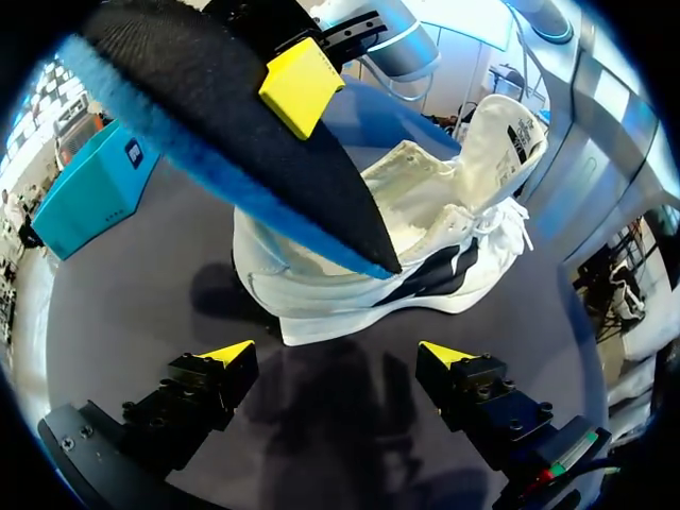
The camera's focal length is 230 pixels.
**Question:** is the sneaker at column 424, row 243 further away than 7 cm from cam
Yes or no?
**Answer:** yes

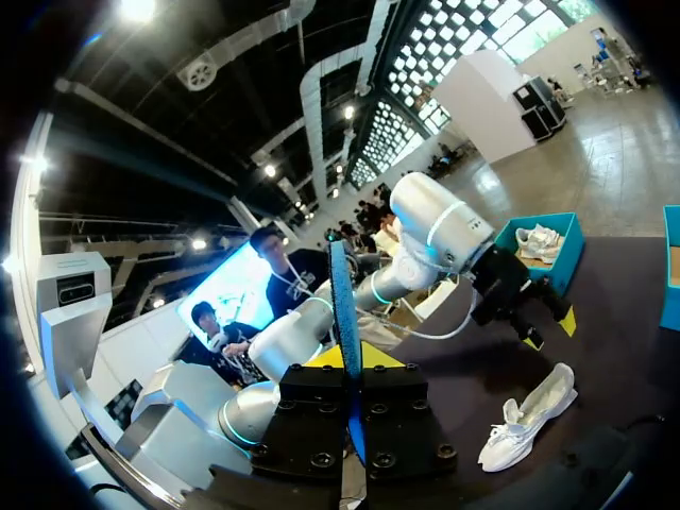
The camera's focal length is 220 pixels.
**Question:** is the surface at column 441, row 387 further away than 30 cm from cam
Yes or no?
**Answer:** yes

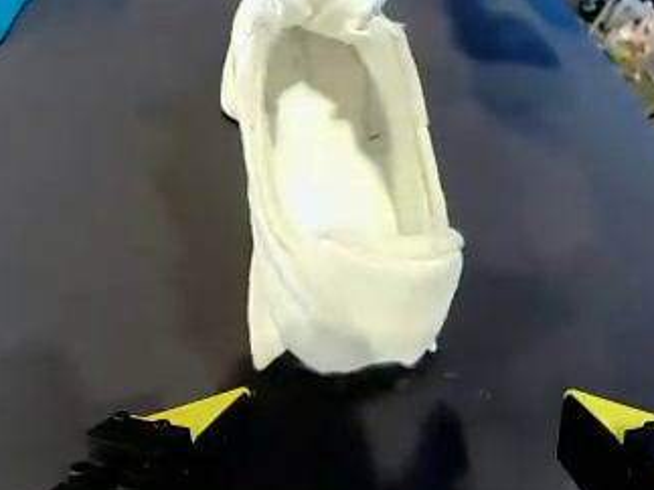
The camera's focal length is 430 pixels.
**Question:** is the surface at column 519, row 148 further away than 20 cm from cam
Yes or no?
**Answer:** yes

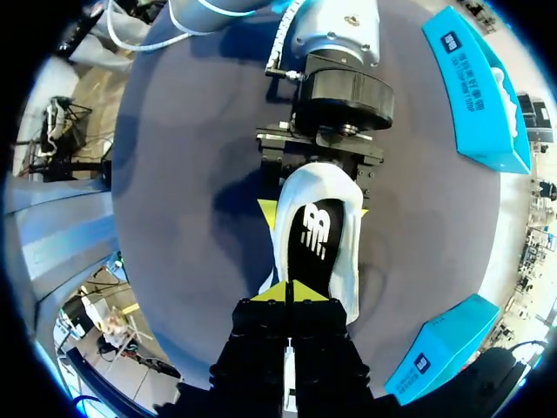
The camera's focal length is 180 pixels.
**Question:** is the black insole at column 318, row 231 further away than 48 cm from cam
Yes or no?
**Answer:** no

